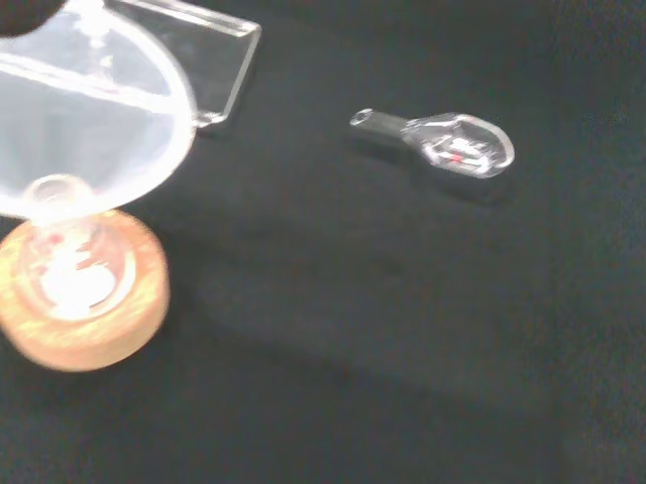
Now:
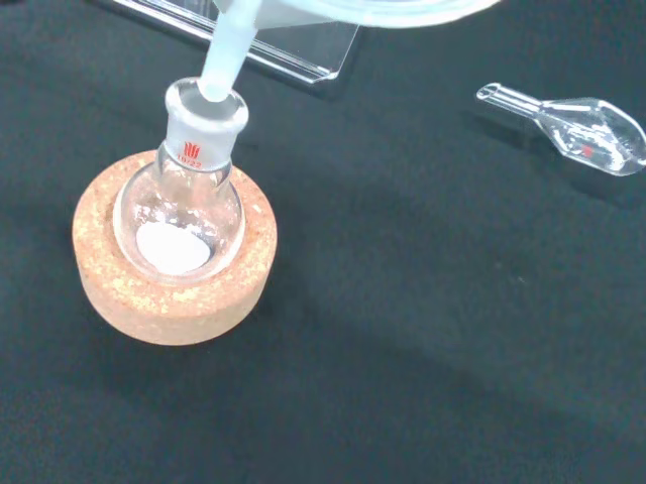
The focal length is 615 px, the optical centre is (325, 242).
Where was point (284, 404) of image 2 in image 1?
[186, 410]
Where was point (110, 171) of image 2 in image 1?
[14, 234]
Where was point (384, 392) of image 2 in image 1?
[274, 389]
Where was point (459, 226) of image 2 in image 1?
[341, 238]
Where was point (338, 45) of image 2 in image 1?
[223, 90]
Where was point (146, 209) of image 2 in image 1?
[42, 260]
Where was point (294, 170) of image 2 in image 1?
[190, 207]
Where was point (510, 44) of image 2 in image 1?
[385, 71]
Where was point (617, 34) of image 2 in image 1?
[485, 49]
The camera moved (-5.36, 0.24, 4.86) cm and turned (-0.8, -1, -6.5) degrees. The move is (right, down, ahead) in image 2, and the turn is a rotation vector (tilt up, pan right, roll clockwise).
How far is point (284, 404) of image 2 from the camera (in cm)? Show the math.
Same point in image 1: (186, 410)
Lens distortion: small
Without the rotation = (186, 410) rotated by (0.8, 1, 6.5) degrees = (180, 384)
Disparity in x = 180 − 284 = -104 px
Pixels from centre = 180 − 325 = -145 px
Depth = (focal length × move right − pixels from centre × move ahead) / disparity = (615 × (-5.36) − (-145) × 4.86) / (-104) = (-3296.4 − (-704.7)) / (-104) = -2591.7 / (-104) = 24.9 cm
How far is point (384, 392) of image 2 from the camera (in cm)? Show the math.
Same point in image 1: (274, 389)
Lens distortion: small
Without the rotation = (274, 389) rotated by (0.8, 1, 6.5) degrees = (269, 374)
Disparity in x = 269 − 384 = -115 px
Pixels from centre = 269 − 325 = -56 px
Depth = (focal length × move right − pixels from centre × move ahead) / disparity = (615 × (-5.36) − (-56) × 4.86) / (-115) = (-3296.4 − (-272.16)) / (-115) = -3024.24 / (-115) = 26.3 cm
